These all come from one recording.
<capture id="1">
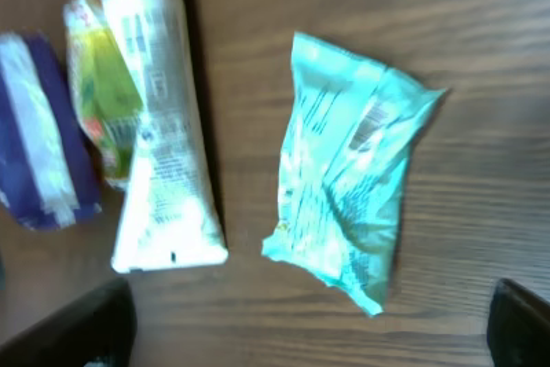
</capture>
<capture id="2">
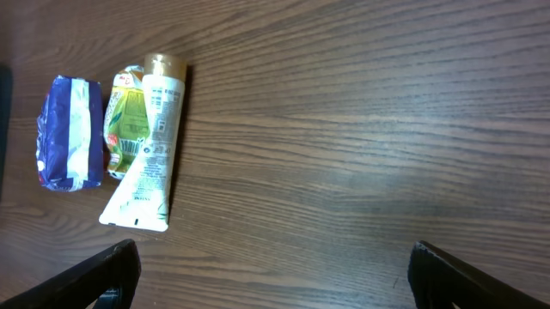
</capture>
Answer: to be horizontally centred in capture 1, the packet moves left.
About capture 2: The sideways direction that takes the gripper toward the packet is left.
